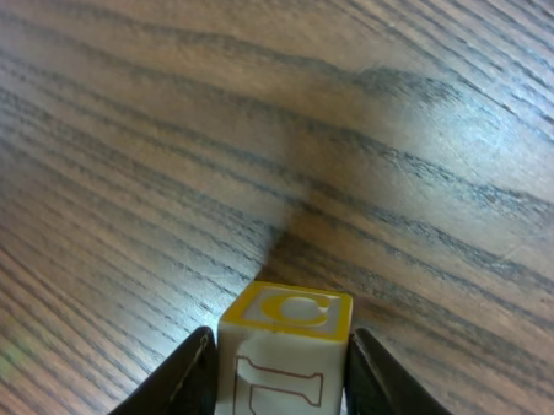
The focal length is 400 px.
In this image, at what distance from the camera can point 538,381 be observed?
106 millimetres

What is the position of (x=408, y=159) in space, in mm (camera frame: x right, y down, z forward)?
(35, -13, 106)

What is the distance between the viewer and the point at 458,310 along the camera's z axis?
4.26 inches

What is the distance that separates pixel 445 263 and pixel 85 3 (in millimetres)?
129

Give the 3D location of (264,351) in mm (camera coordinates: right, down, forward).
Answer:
(-3, 32, 88)

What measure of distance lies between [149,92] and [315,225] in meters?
0.063

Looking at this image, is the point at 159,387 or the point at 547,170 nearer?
the point at 159,387

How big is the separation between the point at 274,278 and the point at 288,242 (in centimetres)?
1.2

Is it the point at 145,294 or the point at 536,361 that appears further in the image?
the point at 145,294

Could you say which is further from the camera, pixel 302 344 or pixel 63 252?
pixel 63 252

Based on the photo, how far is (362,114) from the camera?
0.349ft

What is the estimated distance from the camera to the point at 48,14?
0.122 metres

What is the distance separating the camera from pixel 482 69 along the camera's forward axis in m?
0.099

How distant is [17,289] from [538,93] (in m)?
0.170

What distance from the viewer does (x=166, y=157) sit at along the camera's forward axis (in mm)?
120

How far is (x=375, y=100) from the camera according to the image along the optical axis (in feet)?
0.346

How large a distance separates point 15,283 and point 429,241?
5.37 inches

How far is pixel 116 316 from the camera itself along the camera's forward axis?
0.131 meters

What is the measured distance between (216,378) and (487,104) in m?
0.094

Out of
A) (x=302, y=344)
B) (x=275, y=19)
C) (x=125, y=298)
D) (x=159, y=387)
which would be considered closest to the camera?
(x=159, y=387)

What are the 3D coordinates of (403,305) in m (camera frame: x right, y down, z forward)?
(0.035, 0.027, 0.111)

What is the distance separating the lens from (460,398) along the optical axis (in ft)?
0.366

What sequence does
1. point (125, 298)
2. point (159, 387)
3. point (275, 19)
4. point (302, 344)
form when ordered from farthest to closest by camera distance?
point (125, 298) → point (275, 19) → point (302, 344) → point (159, 387)
